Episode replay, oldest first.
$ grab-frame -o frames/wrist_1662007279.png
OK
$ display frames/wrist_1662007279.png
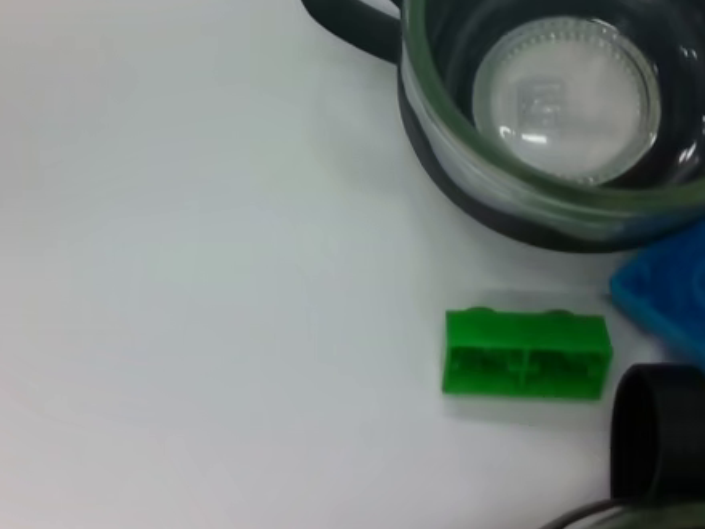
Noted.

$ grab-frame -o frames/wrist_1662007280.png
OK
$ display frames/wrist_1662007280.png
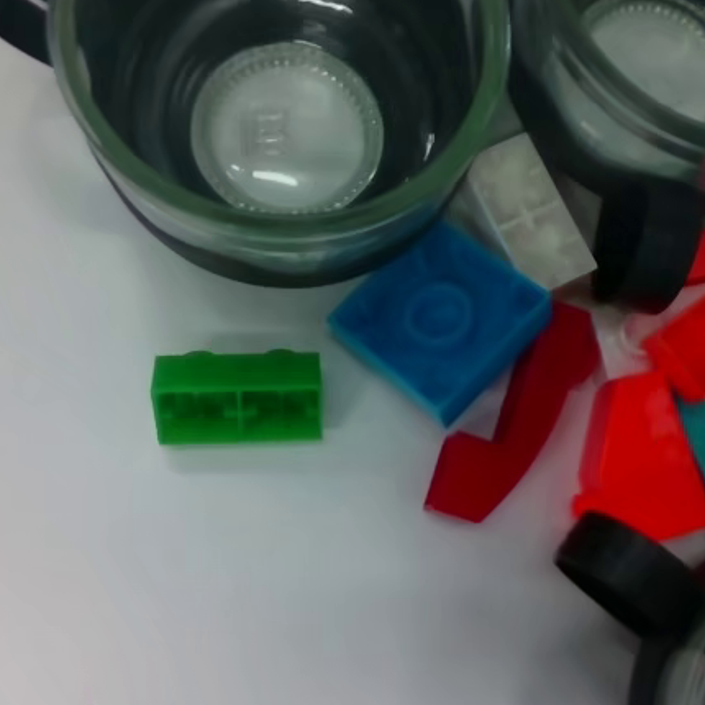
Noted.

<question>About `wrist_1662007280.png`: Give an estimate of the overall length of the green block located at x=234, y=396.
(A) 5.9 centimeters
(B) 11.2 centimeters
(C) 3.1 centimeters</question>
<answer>C</answer>
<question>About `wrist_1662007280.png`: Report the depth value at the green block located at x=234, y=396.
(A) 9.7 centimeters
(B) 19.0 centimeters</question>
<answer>B</answer>
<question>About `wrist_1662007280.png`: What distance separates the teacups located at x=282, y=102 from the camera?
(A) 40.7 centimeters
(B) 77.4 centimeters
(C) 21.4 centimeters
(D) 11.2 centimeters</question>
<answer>C</answer>
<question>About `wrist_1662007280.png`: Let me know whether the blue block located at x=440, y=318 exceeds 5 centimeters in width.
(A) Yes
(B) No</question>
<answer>B</answer>
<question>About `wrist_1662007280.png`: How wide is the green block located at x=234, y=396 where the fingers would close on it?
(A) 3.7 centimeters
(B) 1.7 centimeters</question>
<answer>B</answer>
